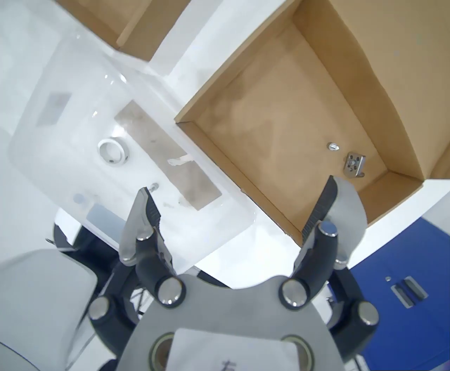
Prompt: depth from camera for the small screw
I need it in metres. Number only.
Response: 0.309

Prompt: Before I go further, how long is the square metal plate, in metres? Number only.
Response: 0.042

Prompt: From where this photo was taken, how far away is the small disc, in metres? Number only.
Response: 0.239

